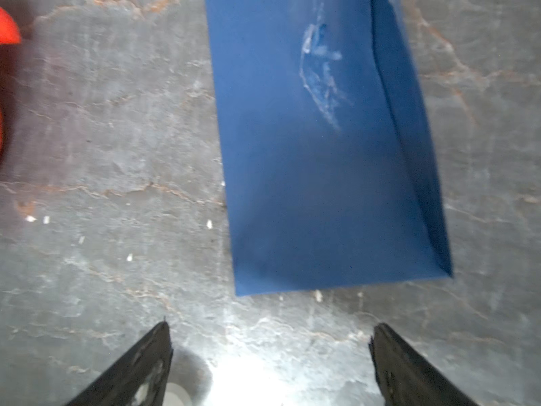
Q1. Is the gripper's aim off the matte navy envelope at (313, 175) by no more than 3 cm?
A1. no

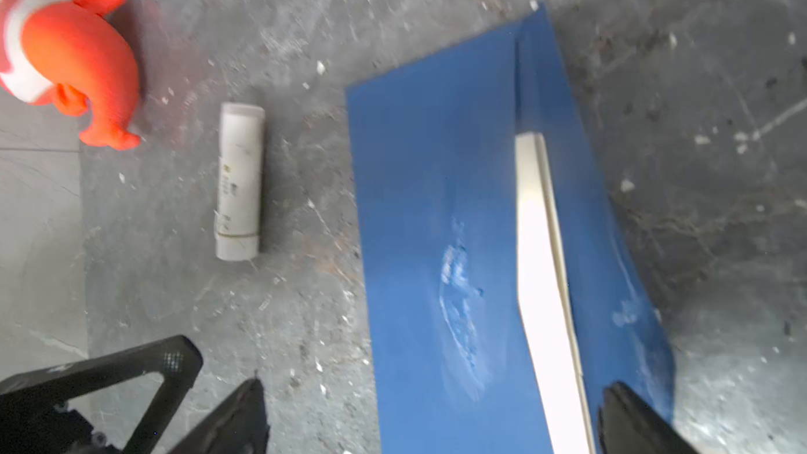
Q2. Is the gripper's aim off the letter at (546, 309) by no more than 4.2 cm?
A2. no

